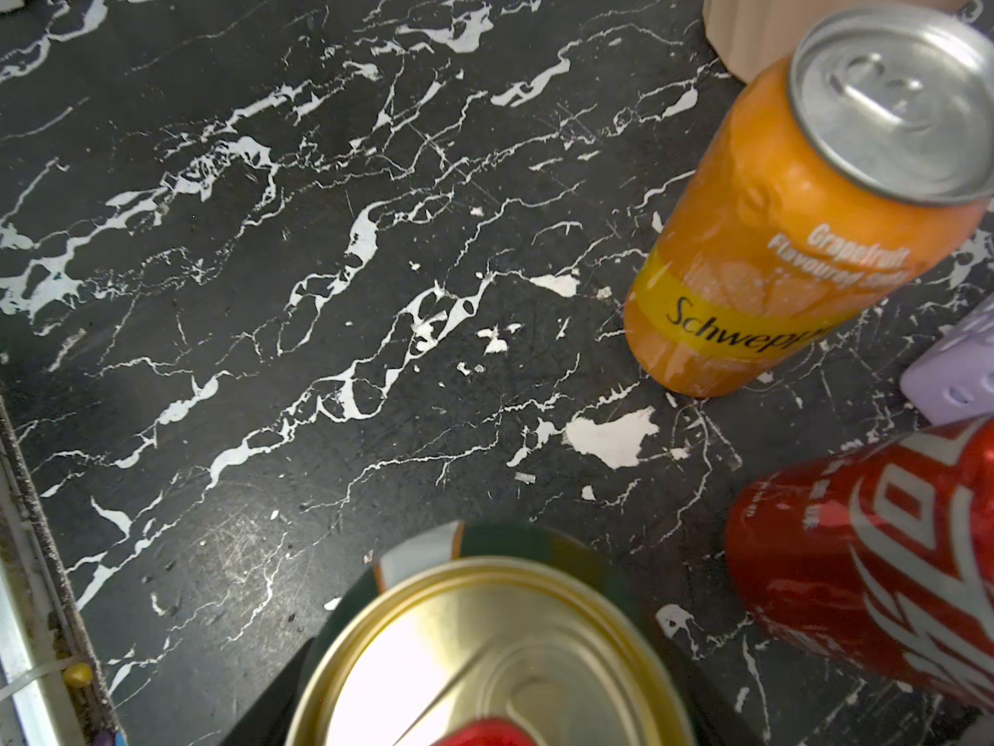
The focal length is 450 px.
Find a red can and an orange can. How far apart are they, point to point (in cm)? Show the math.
Red can: at (944, 557), depth ≈ 9.6 cm
Orange can: at (868, 145), depth ≈ 10.1 cm
Gap in the image plane ≈ 8.6 cm
Depth gap = 10.1 - 9.6 = 0.5 cm
Straight-line distance = √(gap in the image plane² + depth gap²) = √(8.6² + 0.5²) = 8.6 cm
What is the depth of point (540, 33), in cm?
26.6
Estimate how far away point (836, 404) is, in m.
0.204
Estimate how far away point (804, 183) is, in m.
0.104
